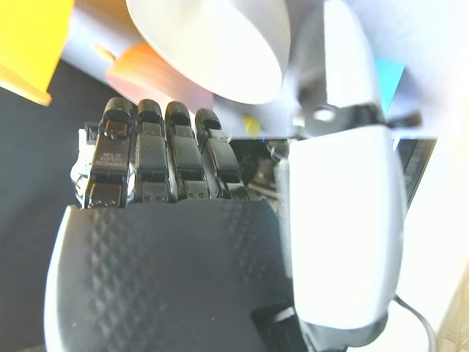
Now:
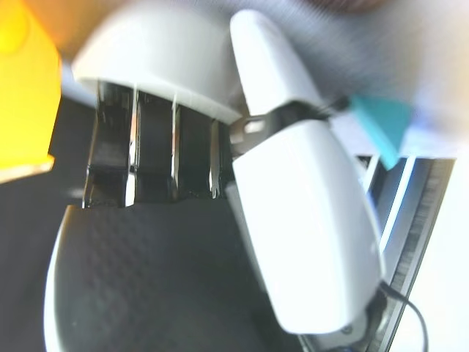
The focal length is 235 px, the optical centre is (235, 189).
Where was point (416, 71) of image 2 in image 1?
[415, 26]
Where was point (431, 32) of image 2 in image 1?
out of view
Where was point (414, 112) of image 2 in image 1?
[407, 78]
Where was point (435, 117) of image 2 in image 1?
[424, 84]
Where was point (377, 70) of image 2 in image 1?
[384, 24]
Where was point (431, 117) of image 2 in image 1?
[420, 84]
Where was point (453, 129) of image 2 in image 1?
[436, 99]
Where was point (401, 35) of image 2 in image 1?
out of view
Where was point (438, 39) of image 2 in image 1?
out of view
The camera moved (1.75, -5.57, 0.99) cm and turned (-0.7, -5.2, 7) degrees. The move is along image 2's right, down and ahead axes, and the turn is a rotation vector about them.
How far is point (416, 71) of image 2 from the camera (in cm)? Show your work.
Match in image 1: (415, 26)
Lens distortion: too large to triangulate
Depth by eye ≈ 11.5 cm
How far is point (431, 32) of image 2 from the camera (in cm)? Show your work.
Match in image 1: out of view, so can't triangulate
Depth by eye ≈ 8.9 cm
